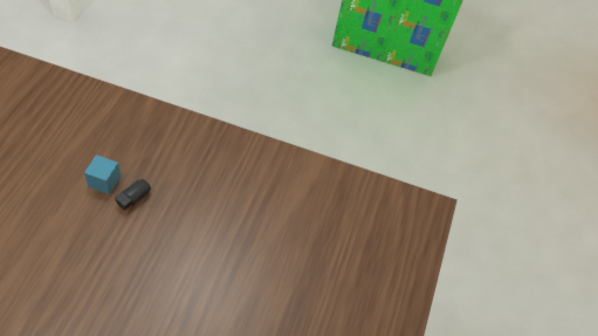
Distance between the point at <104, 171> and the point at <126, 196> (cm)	4.2
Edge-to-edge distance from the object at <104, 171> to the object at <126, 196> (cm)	1.7
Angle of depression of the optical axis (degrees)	53
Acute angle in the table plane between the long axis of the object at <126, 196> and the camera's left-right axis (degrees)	50
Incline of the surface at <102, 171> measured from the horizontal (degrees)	1
